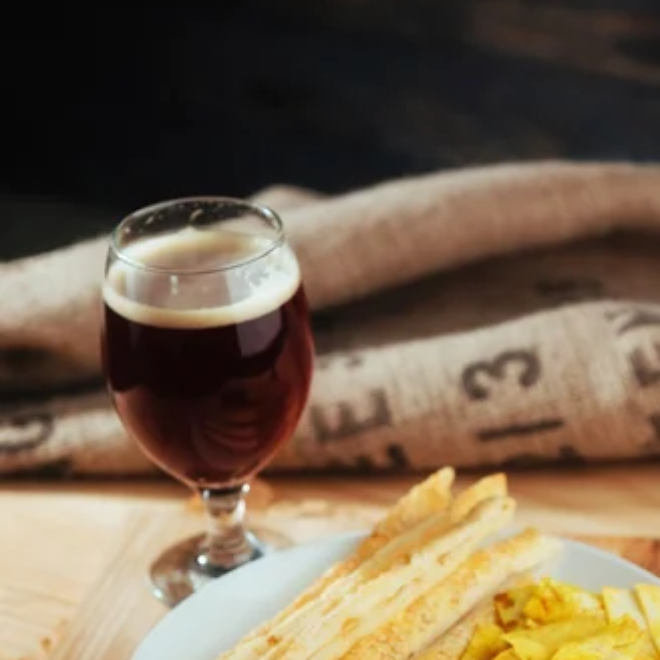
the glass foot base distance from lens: 1176 mm
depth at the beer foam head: 1078 mm
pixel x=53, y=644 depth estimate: 1126 mm
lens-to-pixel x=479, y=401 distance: 1261 mm
